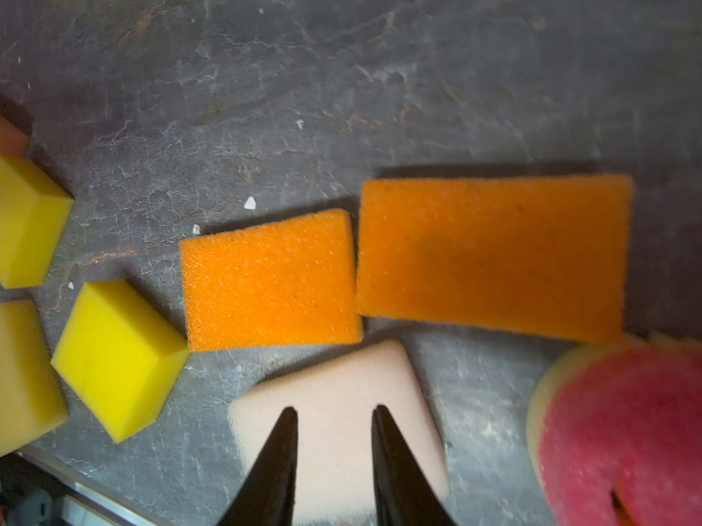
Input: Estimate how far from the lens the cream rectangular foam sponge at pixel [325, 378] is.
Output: 6.3 in
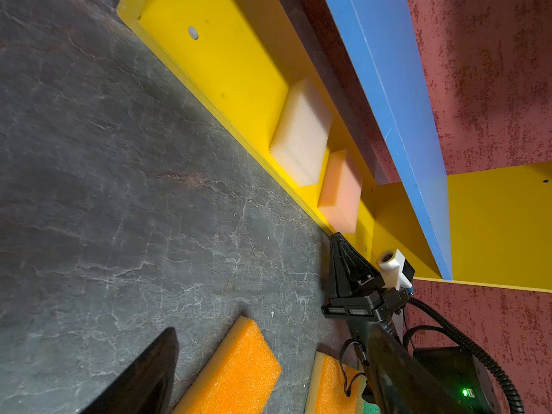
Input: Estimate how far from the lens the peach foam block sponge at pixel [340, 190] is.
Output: 13.0 in
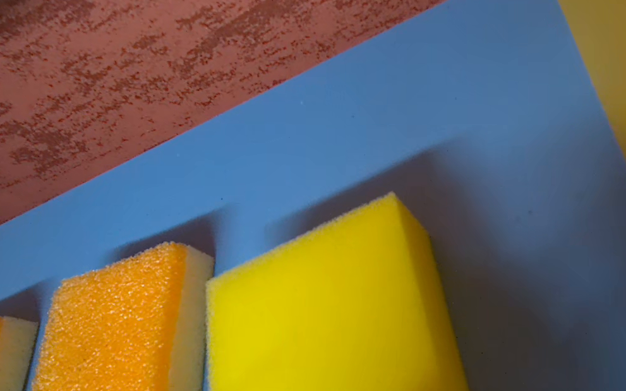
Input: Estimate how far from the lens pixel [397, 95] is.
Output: 7.0 in
